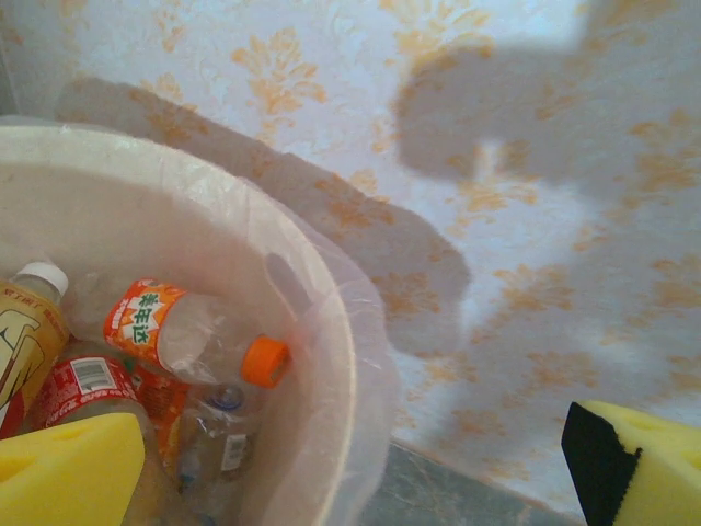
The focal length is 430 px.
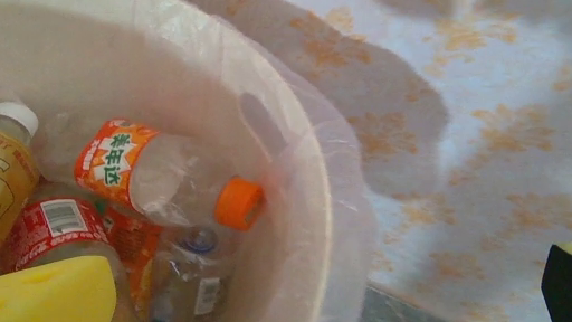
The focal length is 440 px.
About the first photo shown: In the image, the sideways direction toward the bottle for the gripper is left.
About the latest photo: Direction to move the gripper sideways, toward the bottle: left.
